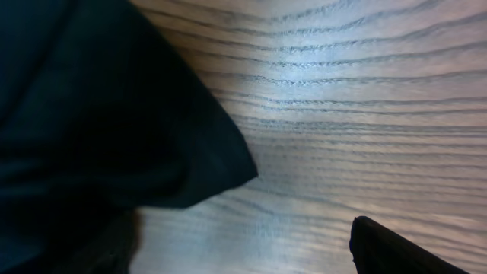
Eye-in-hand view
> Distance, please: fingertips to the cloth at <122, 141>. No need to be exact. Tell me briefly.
approx 3 inches
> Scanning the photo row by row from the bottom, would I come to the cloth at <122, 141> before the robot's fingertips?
no
